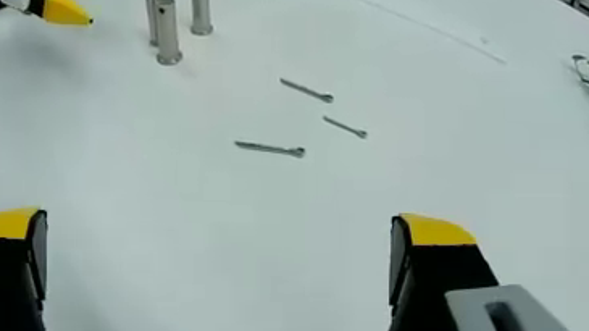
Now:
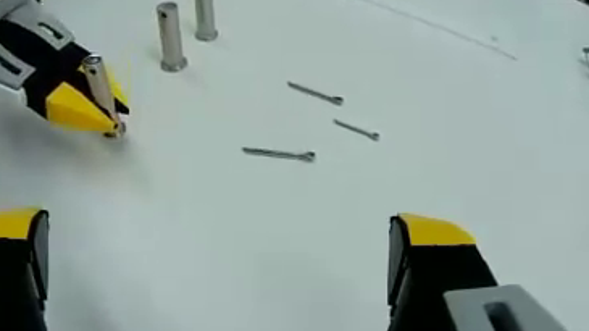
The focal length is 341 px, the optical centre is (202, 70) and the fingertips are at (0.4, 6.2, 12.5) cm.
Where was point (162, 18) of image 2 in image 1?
[159, 12]
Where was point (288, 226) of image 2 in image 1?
[277, 219]
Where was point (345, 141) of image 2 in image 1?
[334, 137]
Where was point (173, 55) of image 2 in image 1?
[169, 49]
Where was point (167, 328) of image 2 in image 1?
[158, 320]
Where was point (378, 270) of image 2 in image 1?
[376, 270]
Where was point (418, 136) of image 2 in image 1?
[406, 135]
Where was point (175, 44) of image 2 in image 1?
[171, 38]
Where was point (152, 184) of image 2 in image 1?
[145, 177]
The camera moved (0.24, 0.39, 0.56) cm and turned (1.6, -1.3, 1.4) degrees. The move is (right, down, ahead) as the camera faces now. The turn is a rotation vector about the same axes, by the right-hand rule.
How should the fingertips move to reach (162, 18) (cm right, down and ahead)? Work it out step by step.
Match in image 1: (159, 12)
Lens distortion: small
Corrected for the turn = (159, 12) rotated by (-1.6, 1.3, -1.4) degrees = (166, 23)
Disparity in y = 23 - 18 = 5 px, too small to triangulate
Depth ≈ 30.6 cm
Right of the camera = (x - centre x) * depth / focal length = (162 - 202) * 30.6 / 341 = -3.6 cm
Down from the camera = (y - centre y) * depth / focal length = (18 - 70) * 30.6 / 341 = -4.7 cm
Offset = (right, down, depth) - fingertips = (-3.6, -4.7, 30.6) - (0.4, 6.2, 12.5) = (-4.0, -10.9, 18.1) cm
Would closing now pinch that exact spot? no
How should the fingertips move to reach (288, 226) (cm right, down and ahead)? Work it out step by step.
Match in image 1: (277, 219)
Lens distortion: too large to triangulate
Depth ≈ 18.4 cm
Right of the camera ≈ 5.1 cm
Down from the camera ≈ 9.4 cm
Offset = (right, down, depth) - fingertips = (5.1, 9.4, 18.4) - (0.4, 6.2, 12.5) = (4.7, 3.2, 5.9) cm
Would closing now pinch that exact spot? no
